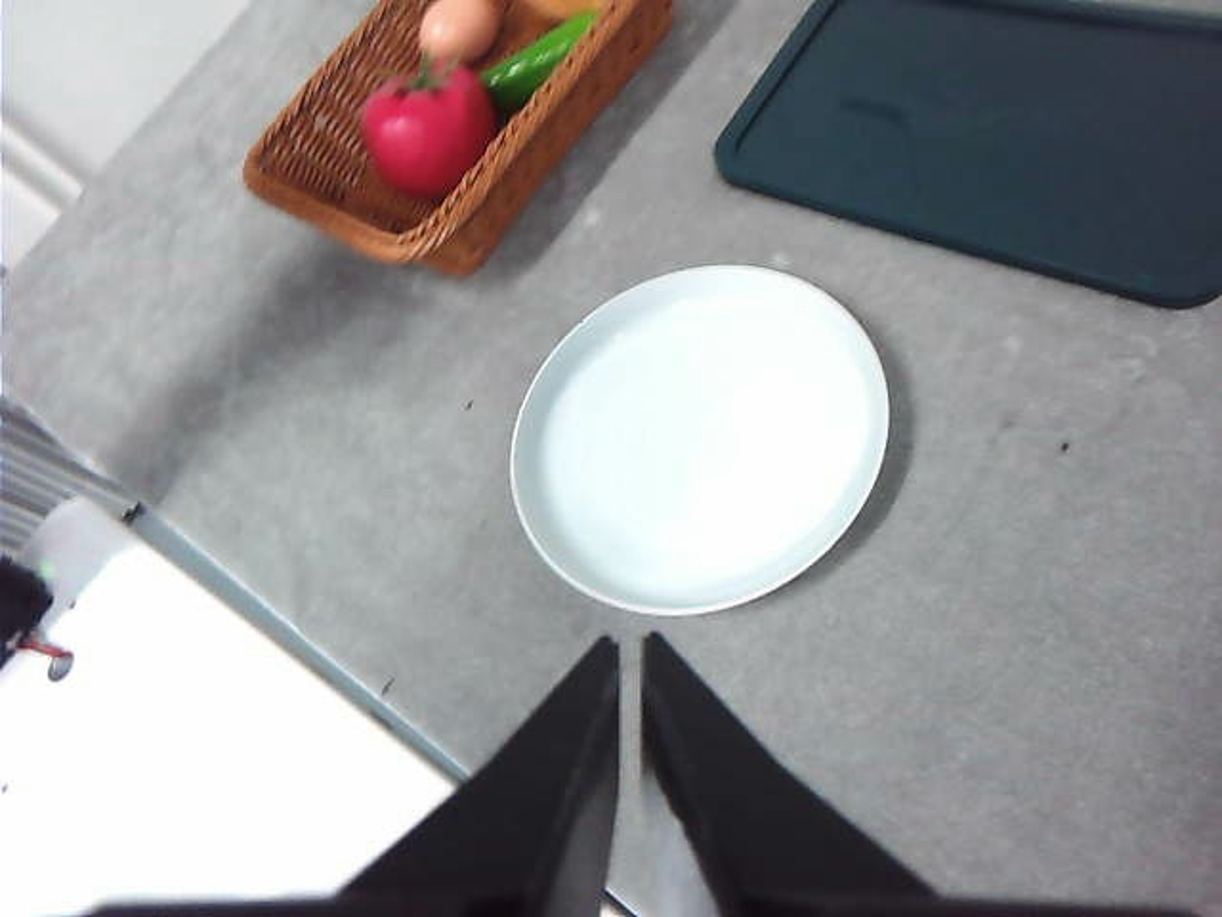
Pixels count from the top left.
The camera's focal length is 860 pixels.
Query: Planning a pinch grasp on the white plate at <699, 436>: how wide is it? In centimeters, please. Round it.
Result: 19 cm.
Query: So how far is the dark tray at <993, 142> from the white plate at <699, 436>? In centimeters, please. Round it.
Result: 21 cm.
